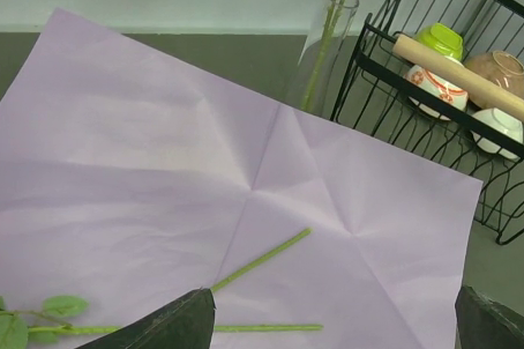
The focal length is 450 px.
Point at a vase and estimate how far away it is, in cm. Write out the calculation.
Pixel: (307, 87)
Endpoints: (305, 43), (337, 54)
Apparent size = √((337 − 305)² + (54 − 43)²) = 34 px
True size ≈ 3.5 cm
Distance from the camera = focal length × true size ÷ apparent size = 450 × 3.5 ÷ 34 = 46.3 cm
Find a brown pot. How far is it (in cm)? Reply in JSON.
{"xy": [500, 67], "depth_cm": 75.6}
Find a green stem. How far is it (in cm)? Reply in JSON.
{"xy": [305, 234], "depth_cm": 51.8}
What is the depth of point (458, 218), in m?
0.55
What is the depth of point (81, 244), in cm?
42.1
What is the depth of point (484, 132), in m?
0.48
